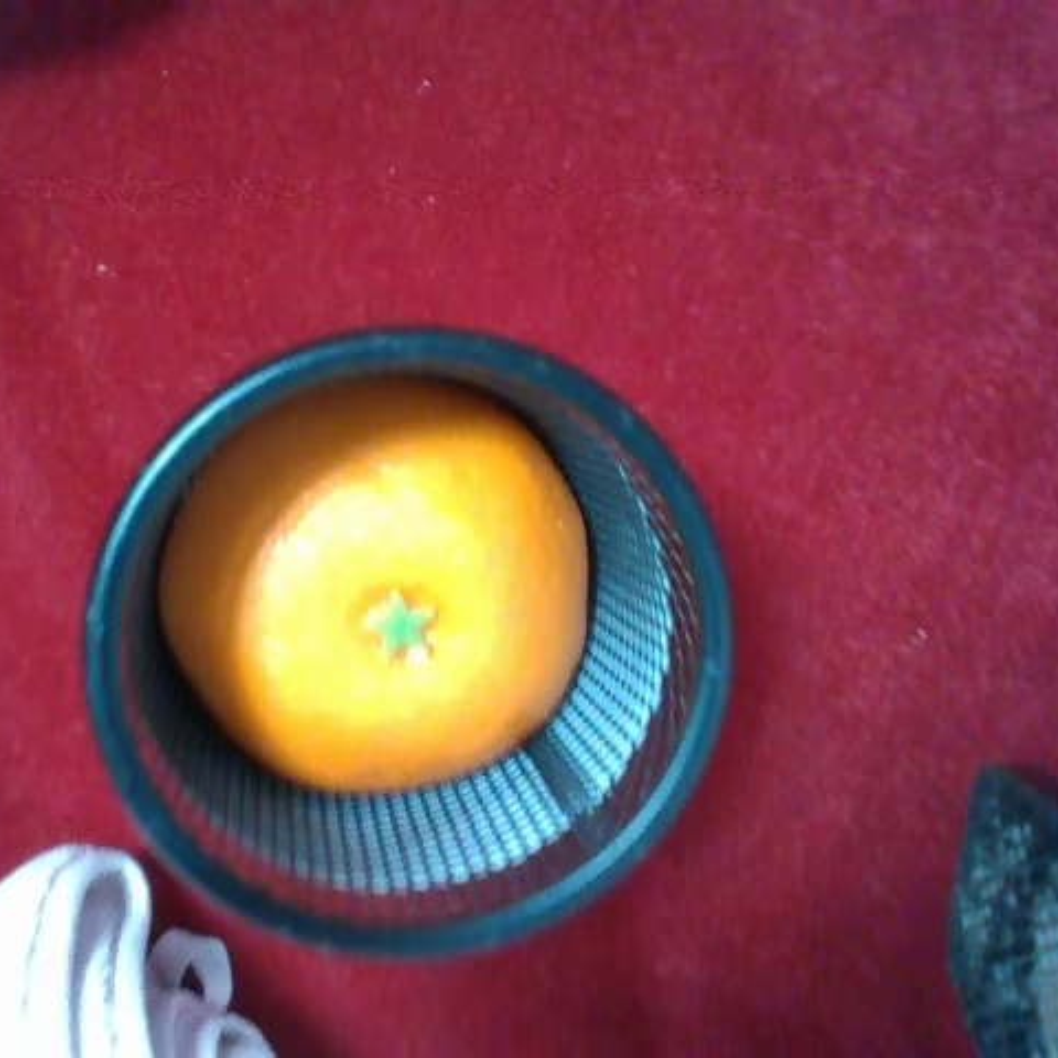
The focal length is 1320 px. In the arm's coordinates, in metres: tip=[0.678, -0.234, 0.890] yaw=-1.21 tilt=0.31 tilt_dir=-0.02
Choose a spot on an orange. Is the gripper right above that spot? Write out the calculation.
Orange: at (375, 567)
Going straight down, the gripper lands at: (359, 669)
Offset right in the picture ≈ 0.003 m
Offset up in the picture ≈ 0.017 m
Picture right, in the arm's axes = (cos(yaw), sin(yaw)) = (cos(-1.21), sin(-1.21)) = (0.353, -0.936)
Picture up, in the arm's axes = (-sin(yaw), cos(yaw)) = (0.936, 0.353)
Move = offset right × picture right + offset up × picture up = 0.003 × (0.353, -0.936) + 0.017 × (0.936, 0.353) = (0.017, 0.003) m
Target = tip + move = (0.678, -0.234) + (0.017, 0.003) = (0.695, -0.231) m
Distance to move = √(0.017² + 0.003²) = 0.017 m
Lined up (within 0.02 m)? 0.017 < 0.02, so yes
